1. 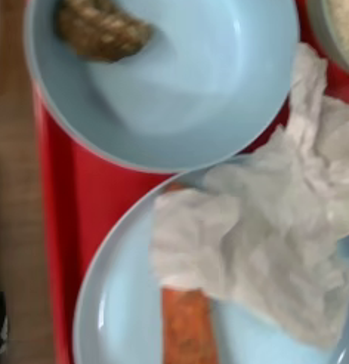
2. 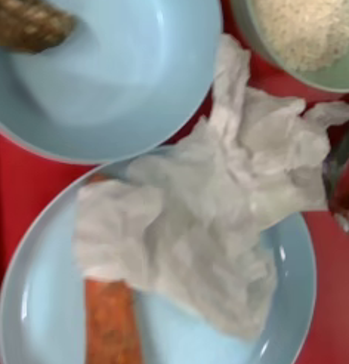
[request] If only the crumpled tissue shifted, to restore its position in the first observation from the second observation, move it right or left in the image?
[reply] right
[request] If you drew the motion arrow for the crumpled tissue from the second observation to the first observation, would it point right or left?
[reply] right
